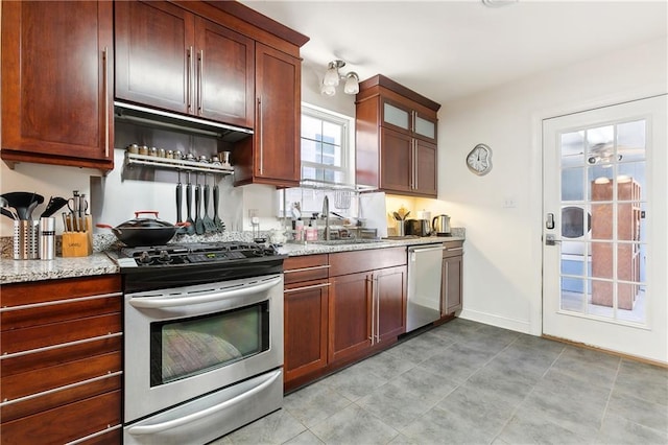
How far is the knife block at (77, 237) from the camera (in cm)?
158.7
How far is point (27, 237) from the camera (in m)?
1.47
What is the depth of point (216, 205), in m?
2.25
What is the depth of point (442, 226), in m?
3.57
